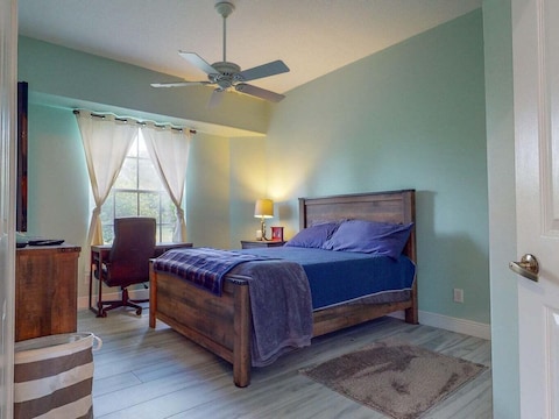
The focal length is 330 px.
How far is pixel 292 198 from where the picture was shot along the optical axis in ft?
16.4

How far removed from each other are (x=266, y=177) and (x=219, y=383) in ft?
12.3

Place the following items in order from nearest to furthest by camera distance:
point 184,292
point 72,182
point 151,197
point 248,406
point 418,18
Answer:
point 248,406 < point 184,292 < point 418,18 < point 72,182 < point 151,197

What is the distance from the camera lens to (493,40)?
5.21 feet

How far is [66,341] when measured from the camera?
1311 mm

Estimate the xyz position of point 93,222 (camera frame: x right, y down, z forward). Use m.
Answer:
(-2.29, 0.17, 3.90)

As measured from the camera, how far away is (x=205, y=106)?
14.7 feet

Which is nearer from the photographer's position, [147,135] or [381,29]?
[381,29]

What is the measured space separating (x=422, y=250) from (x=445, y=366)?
1.31m

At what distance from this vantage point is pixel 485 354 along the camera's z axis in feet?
8.93

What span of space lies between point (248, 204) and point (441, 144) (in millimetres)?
2896

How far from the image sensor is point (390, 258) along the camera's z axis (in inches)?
129

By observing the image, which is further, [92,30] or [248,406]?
[92,30]

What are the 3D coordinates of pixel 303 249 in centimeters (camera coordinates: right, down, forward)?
(25, 45, 373)

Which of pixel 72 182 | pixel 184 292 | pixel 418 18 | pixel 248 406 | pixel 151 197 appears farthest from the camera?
pixel 151 197

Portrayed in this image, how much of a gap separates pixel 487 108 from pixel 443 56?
2.12m

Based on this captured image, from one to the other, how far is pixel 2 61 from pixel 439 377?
2.72 metres

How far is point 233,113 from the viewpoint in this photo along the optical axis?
4822 mm

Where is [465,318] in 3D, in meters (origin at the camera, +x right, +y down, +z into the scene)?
(1.68, 1.00, 3.19)

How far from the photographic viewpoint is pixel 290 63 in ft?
13.4

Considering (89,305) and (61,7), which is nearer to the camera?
(61,7)

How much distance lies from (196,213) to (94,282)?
163 cm

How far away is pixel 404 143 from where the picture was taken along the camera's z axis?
3.69 meters
